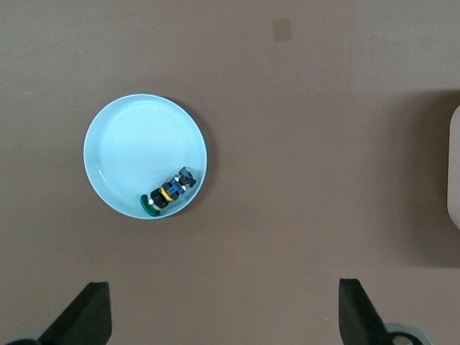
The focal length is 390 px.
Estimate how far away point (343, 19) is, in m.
0.527
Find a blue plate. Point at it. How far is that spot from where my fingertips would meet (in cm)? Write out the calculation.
Where the fingertips would meet: pixel (227, 287), depth: about 16.4 cm
Blue plate: pixel (143, 137), depth: about 57.4 cm
Forward = object depth - fingertip depth = 57.4 - 16.4 = 41.0 cm
Right of the fingertips: about -15.0 cm
Down from the fingertips: about -6.8 cm
Distance = sqrt(forward^2 + right^2 + down^2) = sqrt(41.0^2 + (-15.0)^2 + (-6.8)^2) = 44.2 cm
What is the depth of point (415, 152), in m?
0.541
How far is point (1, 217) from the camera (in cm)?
61.4
